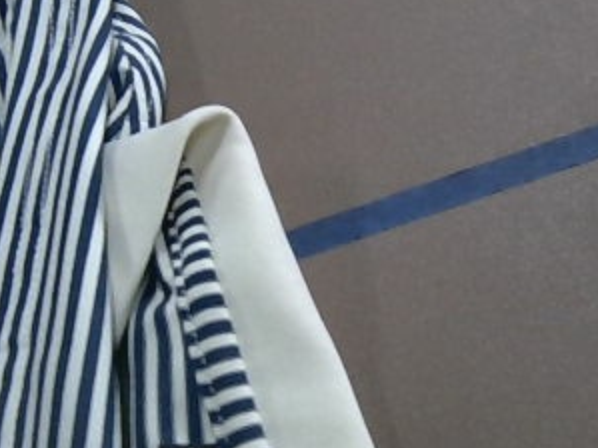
<question>How far is the spot at x=565, y=199 located from the spot at x=275, y=79, in mm? Tell me briefly.</question>
<answer>roughly 95 mm</answer>
<question>Distance, the spot at x=349, y=135 to the spot at x=275, y=421, in mm? Tell me briefly.</question>
<answer>roughly 88 mm</answer>
<question>Measure the straight-line distance from the spot at x=577, y=285 to the spot at x=147, y=201. Use mm. Tell me briefly.</question>
<answer>Roughly 106 mm.</answer>
<question>Does the spot at x=147, y=201 appear closer to the camera than the spot at x=275, y=421 in this picture? True or false?</question>
<answer>False.</answer>
<question>Find the distance between the spot at x=565, y=199 and the camera. Use mm. Tell me briefly.</question>
<answer>Roughly 219 mm.</answer>
<question>I want to know how far the spot at x=349, y=135 is from the camera. Use mm. Tell me briefly.</question>
<answer>Roughly 252 mm from the viewpoint.</answer>
<question>Out of the spot at x=577, y=285 and the spot at x=275, y=79, which one is the farther away? Answer in a sentence.</question>
<answer>The spot at x=275, y=79 is deeper.</answer>
